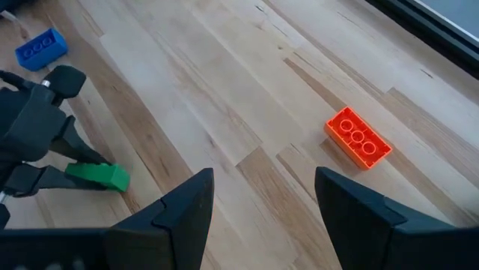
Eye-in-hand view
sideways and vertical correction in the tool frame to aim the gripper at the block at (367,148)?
12.1 cm to the right; 4.9 cm down.
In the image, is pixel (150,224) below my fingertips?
Yes.
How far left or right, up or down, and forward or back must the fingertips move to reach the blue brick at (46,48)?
30.6 cm to the left; 5.1 cm up; 28.4 cm forward.
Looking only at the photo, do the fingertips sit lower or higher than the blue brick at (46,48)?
Lower.
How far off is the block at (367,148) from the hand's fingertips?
About 19.3 cm.
